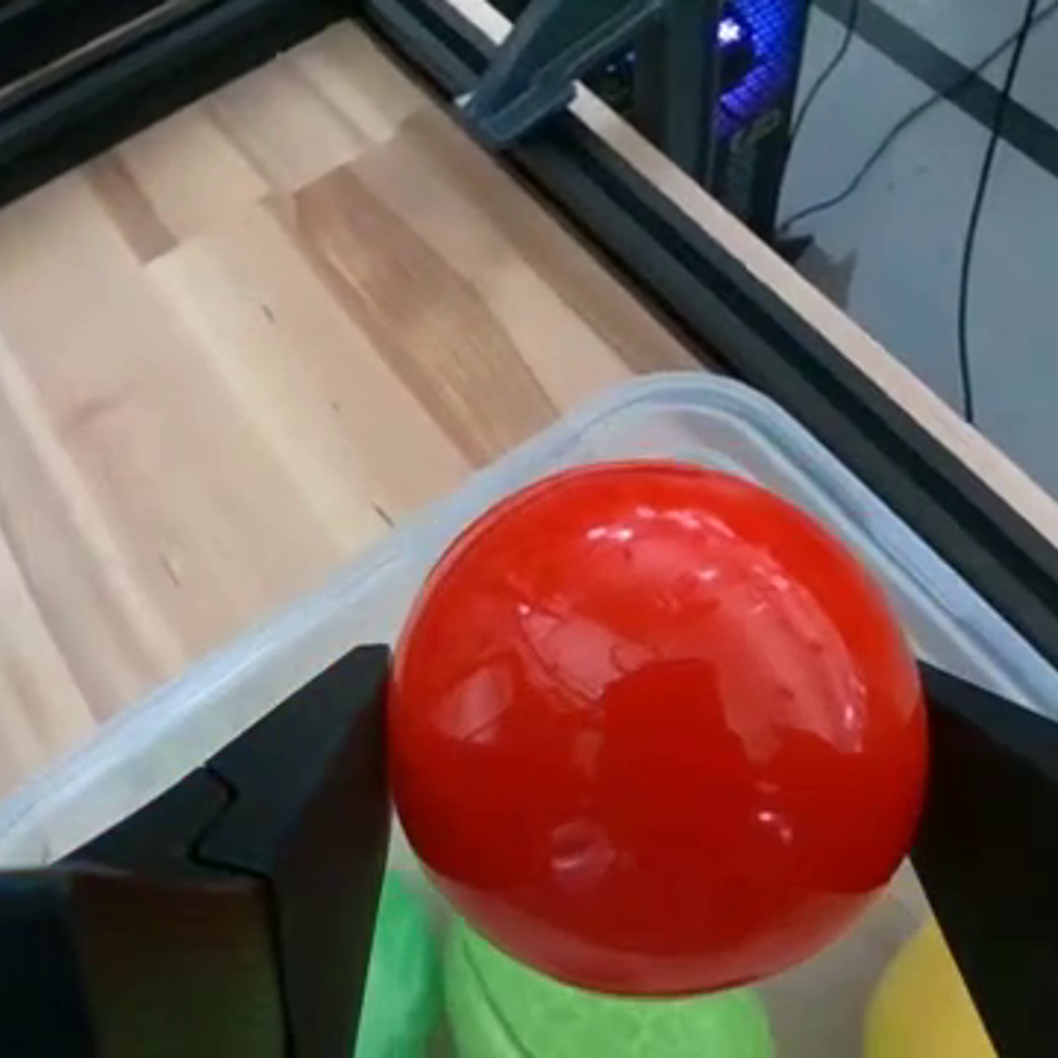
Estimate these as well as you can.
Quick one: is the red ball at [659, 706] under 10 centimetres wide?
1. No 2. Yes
2
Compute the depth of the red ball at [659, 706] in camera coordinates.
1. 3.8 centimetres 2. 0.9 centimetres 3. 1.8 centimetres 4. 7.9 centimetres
4
